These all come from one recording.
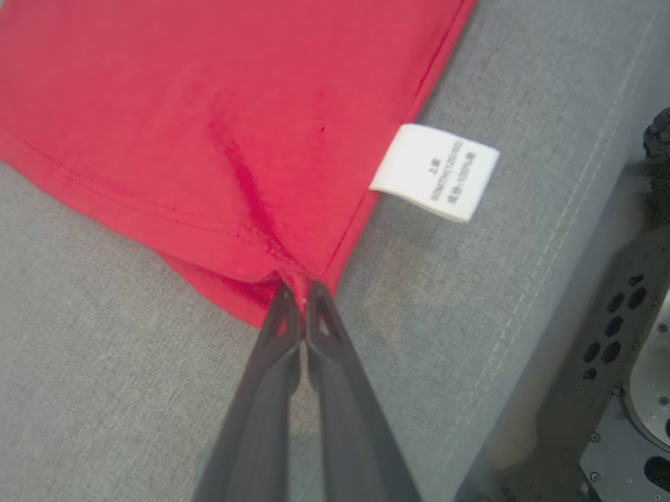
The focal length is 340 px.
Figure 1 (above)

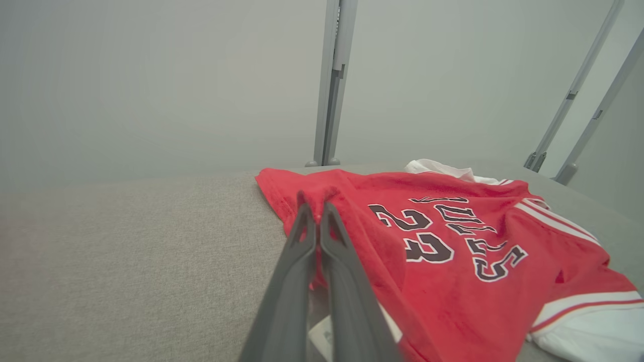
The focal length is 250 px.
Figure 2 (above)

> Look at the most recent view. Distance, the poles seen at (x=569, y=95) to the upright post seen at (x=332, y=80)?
My estimate is 995 mm.
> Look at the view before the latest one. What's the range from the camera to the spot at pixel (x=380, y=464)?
Its depth is about 55 mm.
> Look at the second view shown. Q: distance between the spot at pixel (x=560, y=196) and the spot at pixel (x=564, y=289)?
Roughly 294 mm.
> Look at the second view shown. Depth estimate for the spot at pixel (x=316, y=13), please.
528 mm from the camera.
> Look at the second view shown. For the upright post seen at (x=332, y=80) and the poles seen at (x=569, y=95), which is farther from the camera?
It would be the poles.
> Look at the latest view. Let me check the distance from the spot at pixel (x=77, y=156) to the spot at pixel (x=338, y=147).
Around 623 mm, point to point.
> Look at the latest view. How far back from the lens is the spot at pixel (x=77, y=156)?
513 mm.
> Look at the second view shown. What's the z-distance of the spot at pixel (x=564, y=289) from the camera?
About 200 mm from the camera.
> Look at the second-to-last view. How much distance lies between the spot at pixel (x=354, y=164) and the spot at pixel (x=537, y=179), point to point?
approx 86 mm
